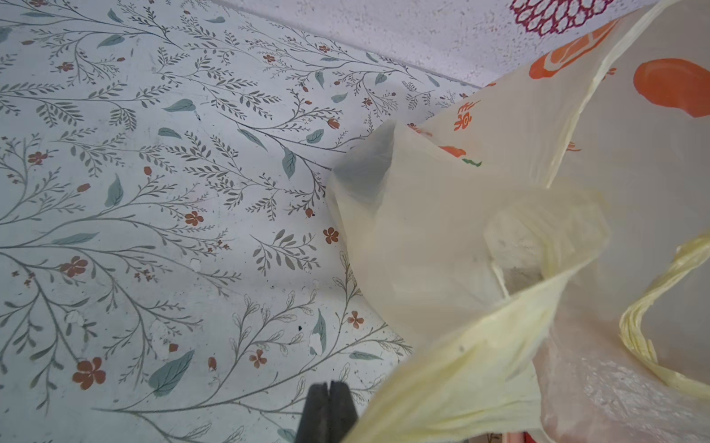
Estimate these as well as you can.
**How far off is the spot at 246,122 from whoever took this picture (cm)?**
~32.8 centimetres

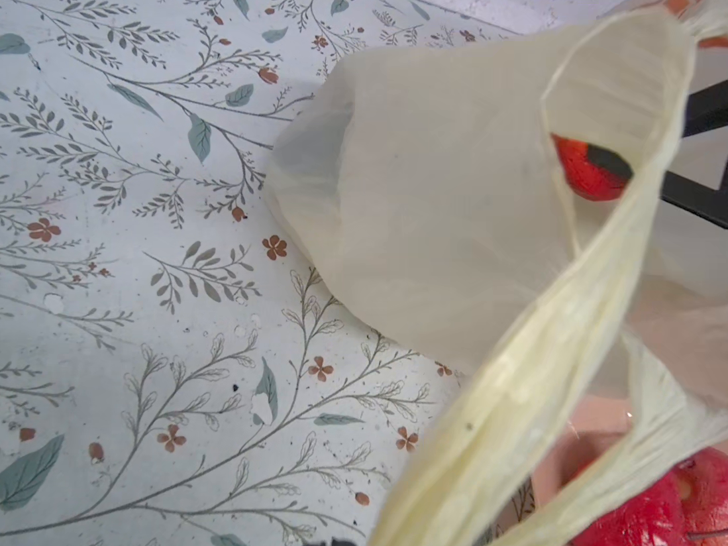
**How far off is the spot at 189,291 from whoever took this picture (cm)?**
~24.6 centimetres

